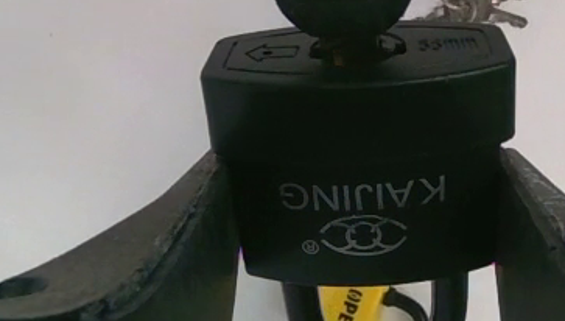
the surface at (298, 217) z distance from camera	13cm
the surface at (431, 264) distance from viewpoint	13cm
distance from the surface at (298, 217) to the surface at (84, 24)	39cm
